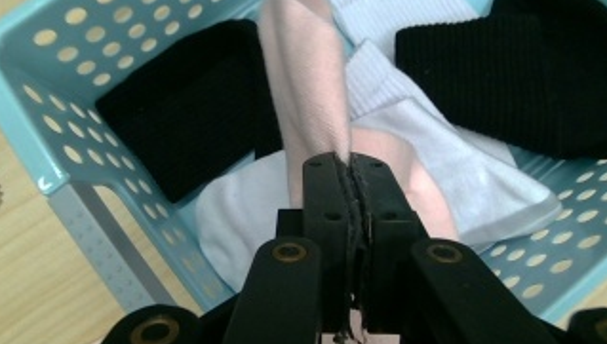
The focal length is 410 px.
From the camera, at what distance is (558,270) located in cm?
16.0

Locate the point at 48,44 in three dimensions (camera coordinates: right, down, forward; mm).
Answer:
(-106, -53, 171)

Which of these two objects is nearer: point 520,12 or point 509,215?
point 509,215

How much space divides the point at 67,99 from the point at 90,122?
14 millimetres

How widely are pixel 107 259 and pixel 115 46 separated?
108 millimetres

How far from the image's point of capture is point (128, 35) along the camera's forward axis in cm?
19.8

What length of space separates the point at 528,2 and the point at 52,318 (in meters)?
0.32

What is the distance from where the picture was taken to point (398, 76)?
201mm

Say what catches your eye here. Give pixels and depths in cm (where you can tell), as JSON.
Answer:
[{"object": "pink sock", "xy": [307, 61]}, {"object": "basket", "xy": [25, 82], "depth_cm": 16.5}]

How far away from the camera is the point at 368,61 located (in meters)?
0.20

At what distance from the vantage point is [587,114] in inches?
7.99

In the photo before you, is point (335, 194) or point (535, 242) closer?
point (335, 194)

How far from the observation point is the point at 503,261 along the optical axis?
0.19 meters

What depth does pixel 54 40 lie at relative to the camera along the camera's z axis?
0.17 metres

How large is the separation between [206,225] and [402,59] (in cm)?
13.0

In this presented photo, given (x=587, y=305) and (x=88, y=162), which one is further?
(x=587, y=305)

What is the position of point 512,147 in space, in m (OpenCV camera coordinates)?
(0.115, -0.014, 0.224)

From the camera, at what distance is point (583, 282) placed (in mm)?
145
